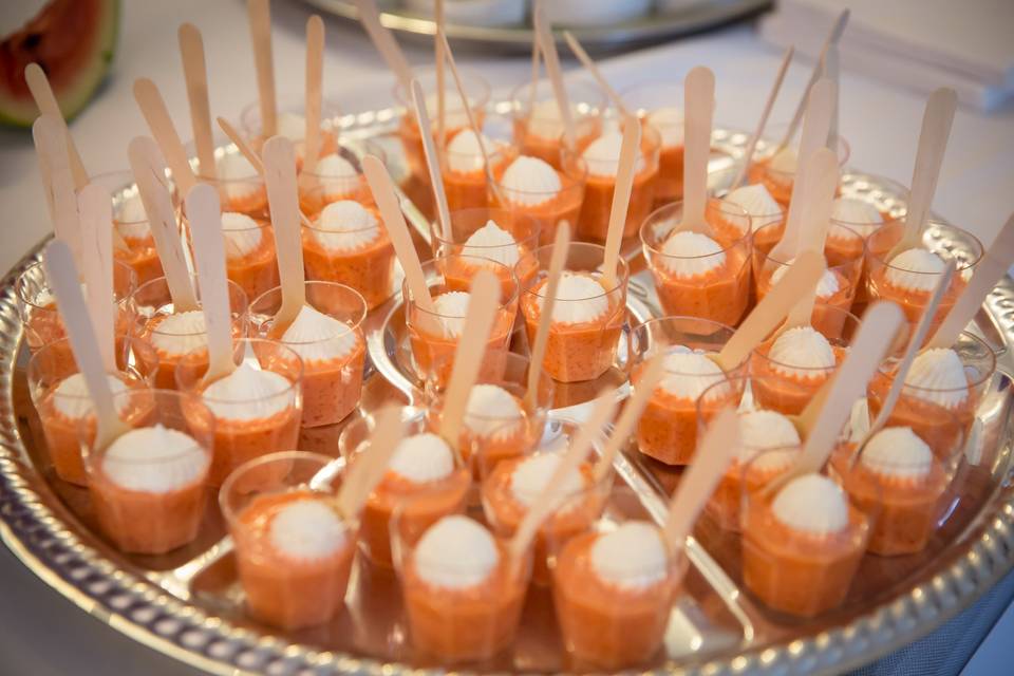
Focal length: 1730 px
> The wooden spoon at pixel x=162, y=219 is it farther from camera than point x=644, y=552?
yes
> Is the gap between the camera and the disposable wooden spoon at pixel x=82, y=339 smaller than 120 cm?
yes
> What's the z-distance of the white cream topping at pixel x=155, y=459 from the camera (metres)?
0.620 m
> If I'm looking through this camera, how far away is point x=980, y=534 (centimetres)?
64.1 cm
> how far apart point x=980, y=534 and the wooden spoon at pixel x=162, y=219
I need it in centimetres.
34.0 cm
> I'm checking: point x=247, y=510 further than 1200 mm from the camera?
no
